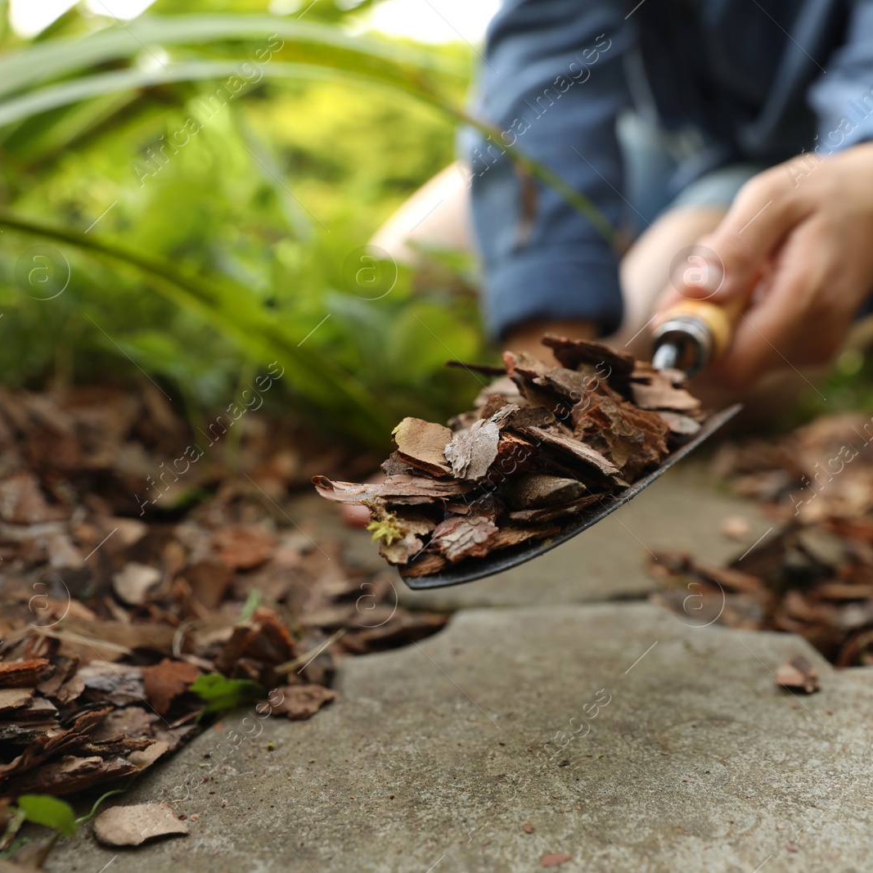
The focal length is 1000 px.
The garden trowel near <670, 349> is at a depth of 41.1 centimeters.
